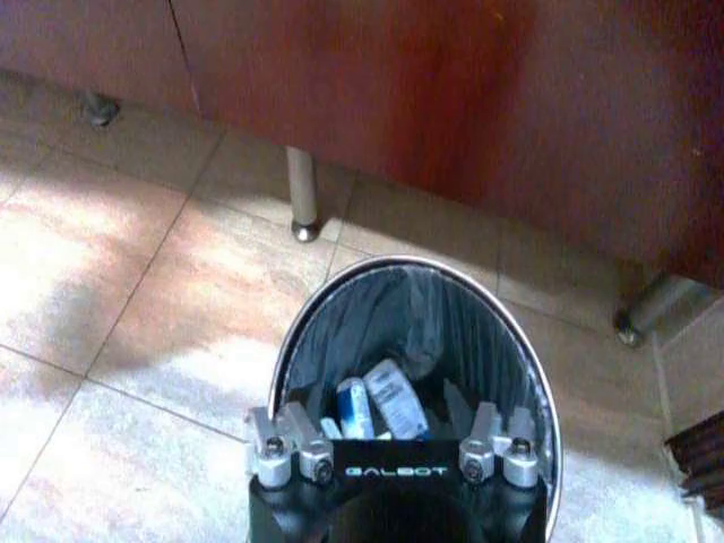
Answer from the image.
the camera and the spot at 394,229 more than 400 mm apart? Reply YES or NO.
YES
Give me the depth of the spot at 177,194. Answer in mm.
792
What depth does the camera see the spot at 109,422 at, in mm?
619
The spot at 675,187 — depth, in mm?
397
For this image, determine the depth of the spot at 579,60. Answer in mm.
345
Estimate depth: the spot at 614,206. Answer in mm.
433
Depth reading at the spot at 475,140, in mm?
431
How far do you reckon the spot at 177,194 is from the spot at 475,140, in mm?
644
